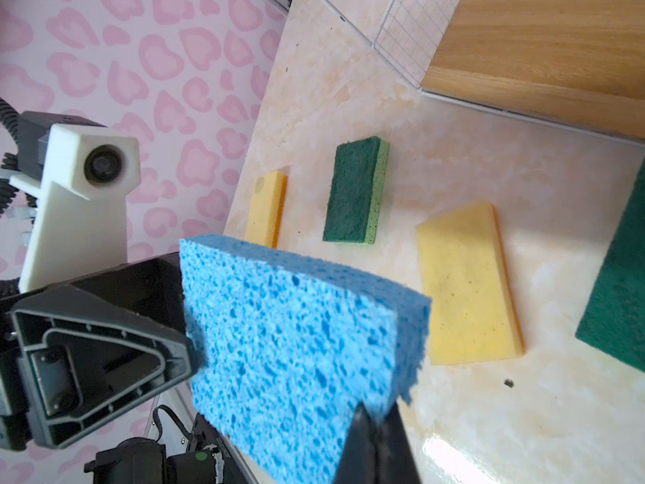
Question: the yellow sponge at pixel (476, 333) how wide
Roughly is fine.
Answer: 7 cm

